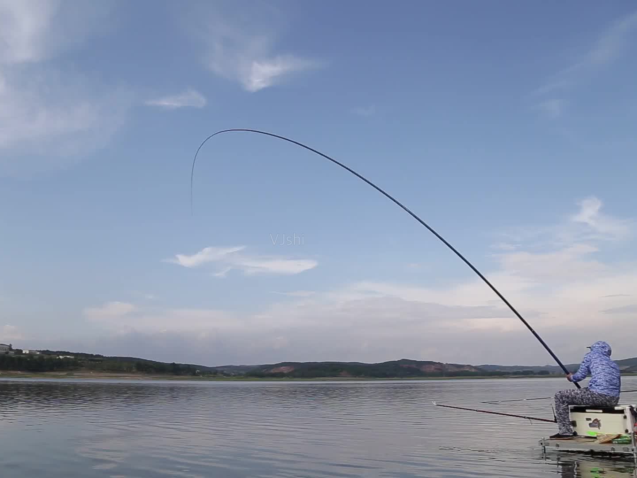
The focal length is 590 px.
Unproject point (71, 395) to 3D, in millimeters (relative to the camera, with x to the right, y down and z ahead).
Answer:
(-23612, 15017, 55062)

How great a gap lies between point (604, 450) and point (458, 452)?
14.9ft

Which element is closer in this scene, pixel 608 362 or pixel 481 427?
pixel 608 362

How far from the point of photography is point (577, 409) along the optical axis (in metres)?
16.1

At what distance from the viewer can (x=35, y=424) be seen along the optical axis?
2507 cm

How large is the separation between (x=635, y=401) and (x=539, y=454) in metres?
33.2

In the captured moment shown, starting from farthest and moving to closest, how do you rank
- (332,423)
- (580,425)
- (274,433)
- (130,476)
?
1. (332,423)
2. (274,433)
3. (580,425)
4. (130,476)

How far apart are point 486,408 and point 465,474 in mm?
27931

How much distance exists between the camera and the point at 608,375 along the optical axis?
15.9 metres

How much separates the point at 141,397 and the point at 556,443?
156ft

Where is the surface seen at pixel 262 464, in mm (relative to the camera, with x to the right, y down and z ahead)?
(-1485, 5925, 15425)

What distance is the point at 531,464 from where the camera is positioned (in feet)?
50.2

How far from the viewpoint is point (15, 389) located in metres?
65.6

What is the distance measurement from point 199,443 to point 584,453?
11.8m

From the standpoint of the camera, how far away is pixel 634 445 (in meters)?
14.3

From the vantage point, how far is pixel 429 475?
14014mm

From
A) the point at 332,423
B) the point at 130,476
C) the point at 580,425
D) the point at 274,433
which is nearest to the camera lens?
the point at 130,476

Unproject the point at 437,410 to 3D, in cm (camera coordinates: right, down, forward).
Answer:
(781, 1128, 3927)

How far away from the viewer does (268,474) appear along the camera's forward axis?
13821 millimetres

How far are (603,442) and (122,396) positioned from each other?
165 feet

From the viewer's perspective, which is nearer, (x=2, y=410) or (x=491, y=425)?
(x=491, y=425)

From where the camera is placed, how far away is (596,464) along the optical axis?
15.0m

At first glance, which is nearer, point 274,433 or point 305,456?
point 305,456
